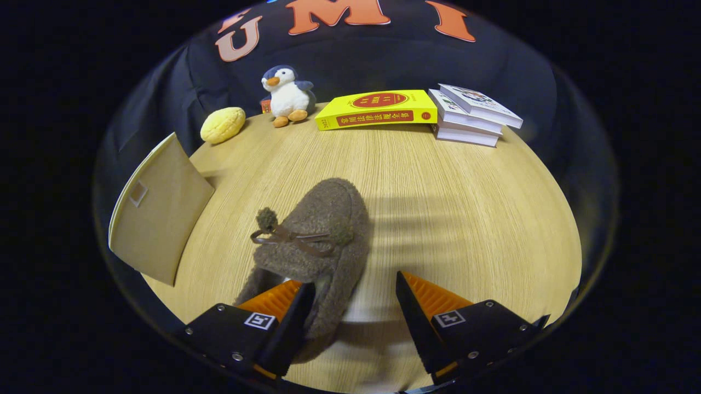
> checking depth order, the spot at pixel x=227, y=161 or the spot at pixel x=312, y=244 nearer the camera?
The spot at pixel x=312, y=244
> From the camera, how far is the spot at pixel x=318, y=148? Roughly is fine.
34 centimeters
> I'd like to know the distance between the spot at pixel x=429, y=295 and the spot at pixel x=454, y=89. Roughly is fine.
53 centimeters
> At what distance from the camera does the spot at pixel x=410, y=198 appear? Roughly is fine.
24 centimeters
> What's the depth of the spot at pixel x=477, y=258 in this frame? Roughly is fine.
18 centimeters
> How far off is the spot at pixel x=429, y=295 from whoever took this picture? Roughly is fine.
10 centimeters
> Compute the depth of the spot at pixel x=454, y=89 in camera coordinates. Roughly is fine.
33 centimeters
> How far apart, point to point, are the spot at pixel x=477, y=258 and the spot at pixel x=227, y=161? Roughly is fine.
56 centimeters
